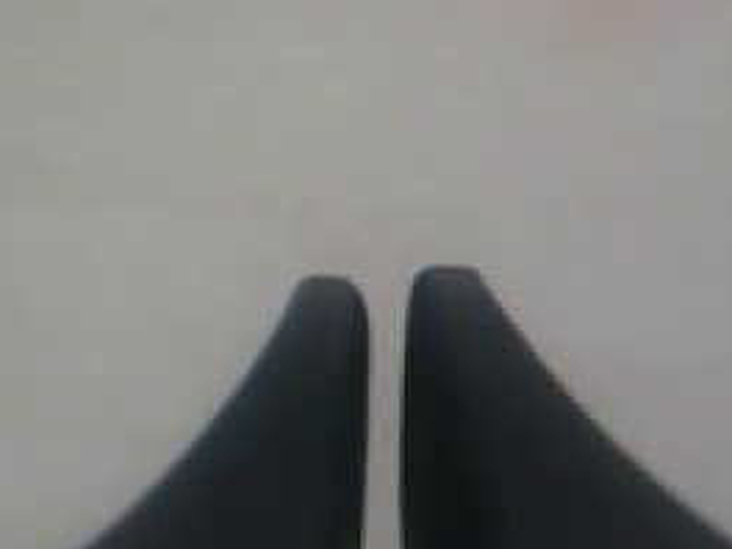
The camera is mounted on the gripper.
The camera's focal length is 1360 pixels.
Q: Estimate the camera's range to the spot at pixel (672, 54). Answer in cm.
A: The spot at pixel (672, 54) sits 49.3 cm from the camera.
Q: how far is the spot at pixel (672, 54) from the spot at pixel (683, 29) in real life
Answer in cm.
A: The estimated distance from the spot at pixel (672, 54) to the spot at pixel (683, 29) is 1.9 cm.
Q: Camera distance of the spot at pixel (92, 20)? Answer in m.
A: In this image, the depth of the spot at pixel (92, 20) is roughly 0.506 m.
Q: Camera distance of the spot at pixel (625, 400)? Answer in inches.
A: In camera coordinates, the spot at pixel (625, 400) has a depth of 14.5 in.
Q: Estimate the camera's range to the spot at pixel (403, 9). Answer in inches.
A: The z-distance from the camera to the spot at pixel (403, 9) is 20.3 in.
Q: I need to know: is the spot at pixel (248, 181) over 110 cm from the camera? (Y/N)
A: N
